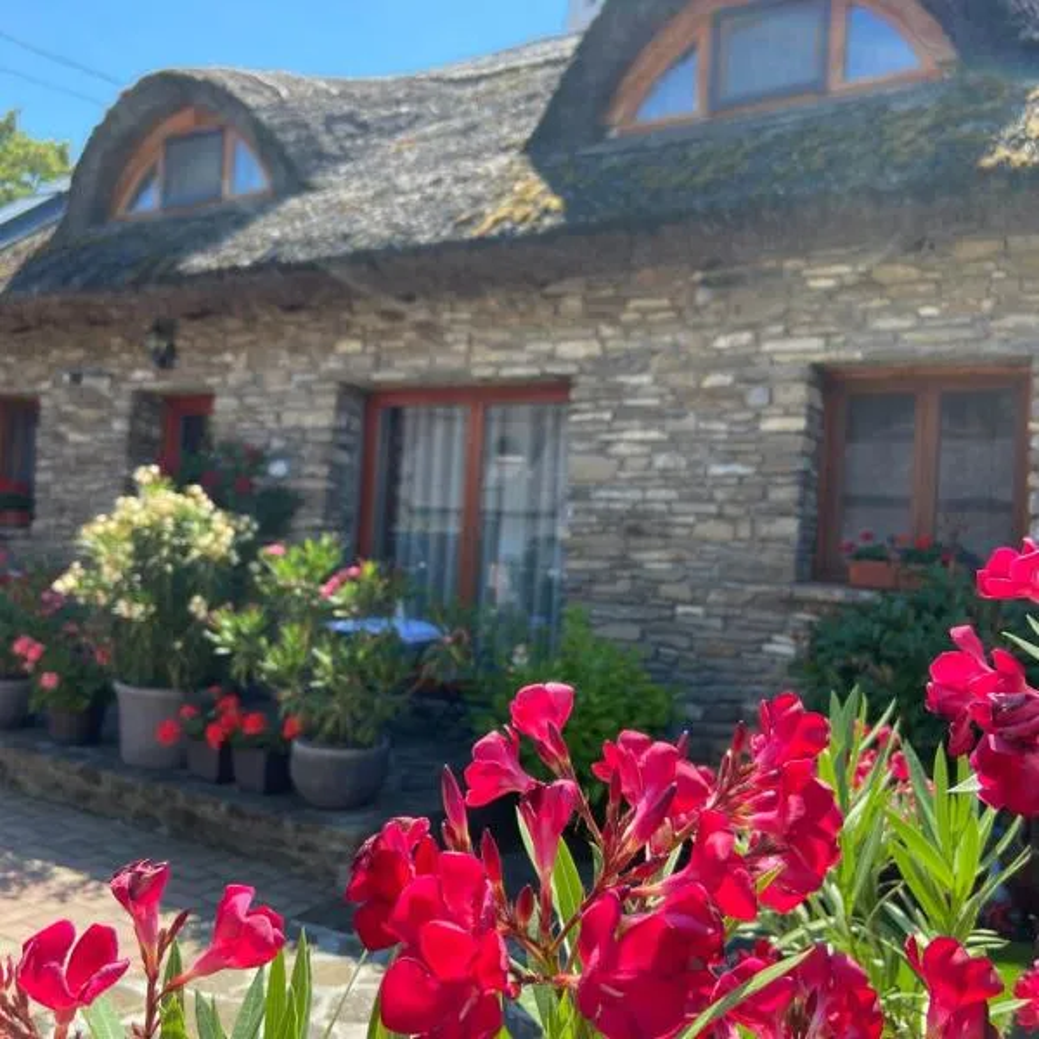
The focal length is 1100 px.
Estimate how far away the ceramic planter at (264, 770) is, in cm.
512.5
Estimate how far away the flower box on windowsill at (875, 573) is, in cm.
522.7
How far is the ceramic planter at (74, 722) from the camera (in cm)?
607.2
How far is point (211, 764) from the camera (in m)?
5.312
